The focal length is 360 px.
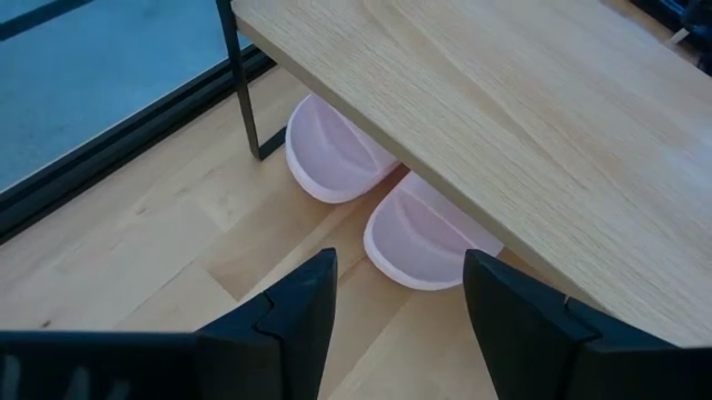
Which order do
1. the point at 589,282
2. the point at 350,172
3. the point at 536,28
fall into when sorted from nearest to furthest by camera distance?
the point at 589,282 → the point at 536,28 → the point at 350,172

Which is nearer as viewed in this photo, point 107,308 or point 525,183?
point 525,183

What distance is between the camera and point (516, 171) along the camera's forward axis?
0.527 feet

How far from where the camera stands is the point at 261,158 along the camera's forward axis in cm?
31.4

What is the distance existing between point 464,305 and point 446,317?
0.020 m

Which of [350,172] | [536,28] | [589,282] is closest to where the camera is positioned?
[589,282]

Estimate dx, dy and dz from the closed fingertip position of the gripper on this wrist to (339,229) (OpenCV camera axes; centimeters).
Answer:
(-2.6, 0.3, 19.6)

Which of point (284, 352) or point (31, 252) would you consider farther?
point (31, 252)

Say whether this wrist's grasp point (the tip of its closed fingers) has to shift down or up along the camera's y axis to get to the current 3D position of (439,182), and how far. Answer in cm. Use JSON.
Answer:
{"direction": "up", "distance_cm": 2.8}

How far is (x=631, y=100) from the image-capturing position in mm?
198

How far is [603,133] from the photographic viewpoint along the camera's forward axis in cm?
18.3

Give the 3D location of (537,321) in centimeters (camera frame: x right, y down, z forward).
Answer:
(3.2, 2.1, 6.3)

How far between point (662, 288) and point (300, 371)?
17.1 centimetres

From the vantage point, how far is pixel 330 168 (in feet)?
0.888

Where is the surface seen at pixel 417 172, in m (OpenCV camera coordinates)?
(0.025, -0.013, 0.153)

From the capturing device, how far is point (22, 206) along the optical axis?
255 mm

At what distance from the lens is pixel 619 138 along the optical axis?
0.186m

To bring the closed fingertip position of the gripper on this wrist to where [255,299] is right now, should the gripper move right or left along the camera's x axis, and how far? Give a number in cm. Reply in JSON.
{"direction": "left", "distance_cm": 3.2}

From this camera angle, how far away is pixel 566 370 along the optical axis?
55mm

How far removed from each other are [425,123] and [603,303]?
4.15 inches

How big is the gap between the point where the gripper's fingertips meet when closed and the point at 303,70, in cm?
9.3

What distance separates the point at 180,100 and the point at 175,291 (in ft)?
0.540

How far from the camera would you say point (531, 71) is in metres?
0.187

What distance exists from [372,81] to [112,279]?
23.0 centimetres

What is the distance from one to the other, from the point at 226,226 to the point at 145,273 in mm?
65

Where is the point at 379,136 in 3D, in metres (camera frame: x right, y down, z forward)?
(0.009, -0.028, 0.151)
